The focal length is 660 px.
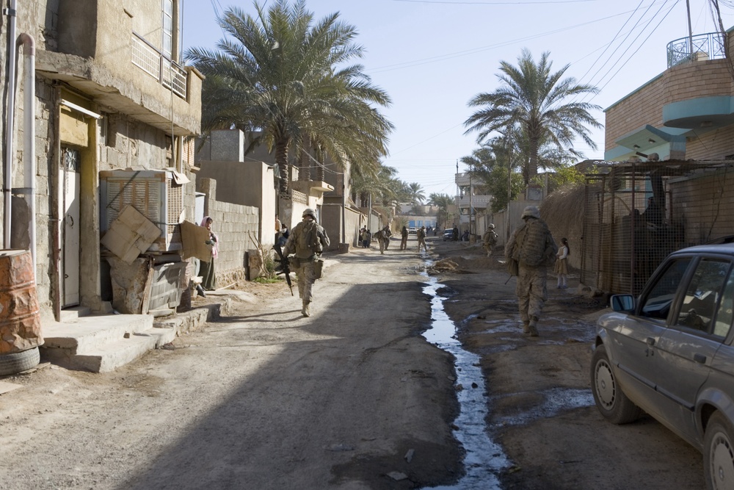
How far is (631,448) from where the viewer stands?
451cm

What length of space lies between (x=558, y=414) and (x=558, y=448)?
0.89 m

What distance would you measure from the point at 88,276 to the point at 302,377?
366 centimetres

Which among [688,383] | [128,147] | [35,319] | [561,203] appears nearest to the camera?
[688,383]

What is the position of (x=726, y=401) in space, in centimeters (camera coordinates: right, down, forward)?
(172, 75, 317)

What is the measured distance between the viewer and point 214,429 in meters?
4.92

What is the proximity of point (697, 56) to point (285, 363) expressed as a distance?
12267mm

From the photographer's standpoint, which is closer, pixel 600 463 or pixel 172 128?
pixel 600 463

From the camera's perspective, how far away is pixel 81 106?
27.9 ft

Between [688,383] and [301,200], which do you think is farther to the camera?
[301,200]

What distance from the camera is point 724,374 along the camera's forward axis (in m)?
3.21

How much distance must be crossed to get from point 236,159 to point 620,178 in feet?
36.4

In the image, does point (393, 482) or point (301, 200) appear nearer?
point (393, 482)

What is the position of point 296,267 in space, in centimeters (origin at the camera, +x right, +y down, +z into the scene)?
(-118, 37, 1114)

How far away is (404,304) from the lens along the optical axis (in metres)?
13.0

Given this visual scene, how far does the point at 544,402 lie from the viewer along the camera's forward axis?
580 centimetres

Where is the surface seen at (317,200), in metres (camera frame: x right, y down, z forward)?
(-2.54, -2.26, 33.91)

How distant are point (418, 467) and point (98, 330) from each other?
4.44 meters

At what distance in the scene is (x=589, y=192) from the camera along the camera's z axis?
1459cm

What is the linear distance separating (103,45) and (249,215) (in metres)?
9.30

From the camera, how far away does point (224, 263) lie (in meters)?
14.9

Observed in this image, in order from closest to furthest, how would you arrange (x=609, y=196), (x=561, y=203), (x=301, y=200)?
(x=609, y=196) → (x=561, y=203) → (x=301, y=200)

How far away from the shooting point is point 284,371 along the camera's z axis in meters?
6.92
